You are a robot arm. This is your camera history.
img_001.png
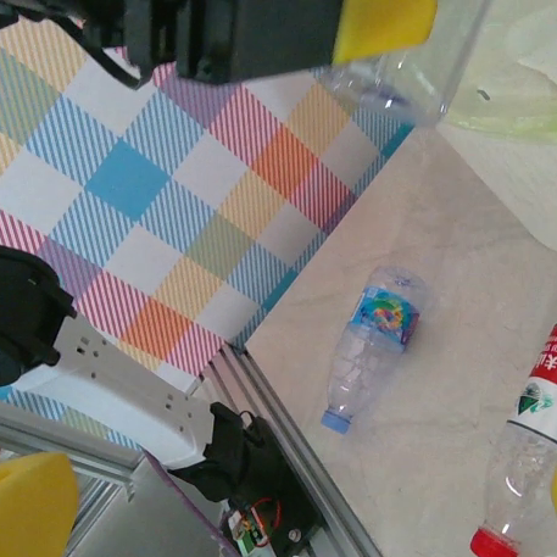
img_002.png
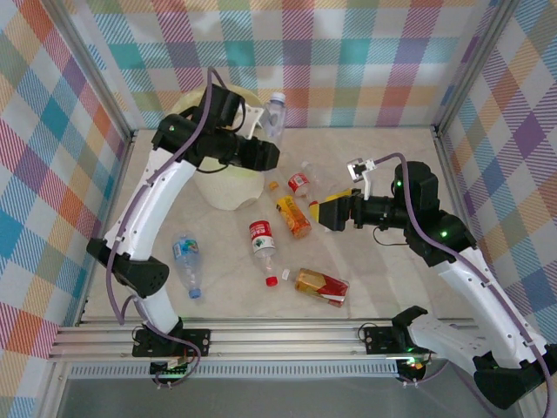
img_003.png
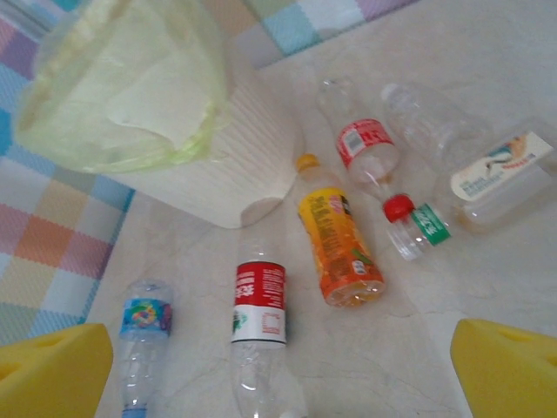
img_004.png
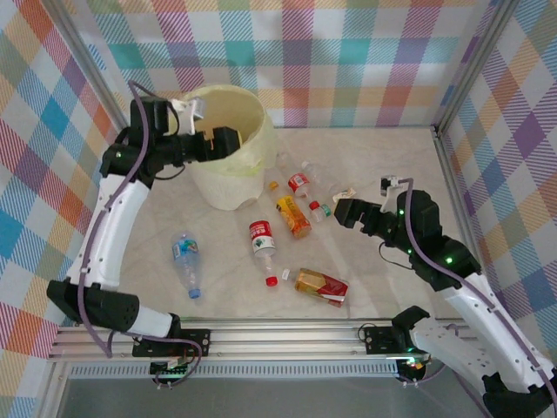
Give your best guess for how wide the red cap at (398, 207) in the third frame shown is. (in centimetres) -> 2.9 centimetres
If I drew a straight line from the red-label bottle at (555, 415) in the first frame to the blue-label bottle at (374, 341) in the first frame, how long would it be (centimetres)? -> 21.2 centimetres
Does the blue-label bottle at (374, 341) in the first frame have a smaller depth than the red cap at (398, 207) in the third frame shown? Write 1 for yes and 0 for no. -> 0
